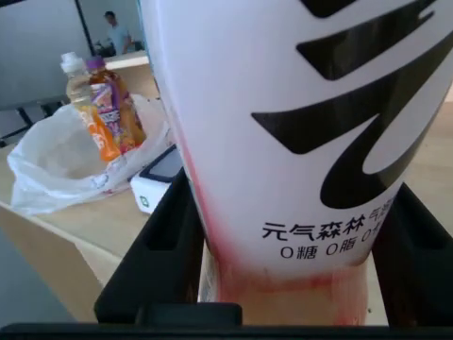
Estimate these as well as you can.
How long does the bottle at <110, 98> measure from end to end? No need to be exact. Tell me briefly.
Estimated 17 cm.
To grasp the bottle at <110, 98>, what opening width is needed? No need to be exact. Tell me briefly.
Around 6 cm, I'd say.
What depth does the camera see the bottle at <110, 98> at? No need to be exact. Tell me briefly.
Somewhere near 55 cm.
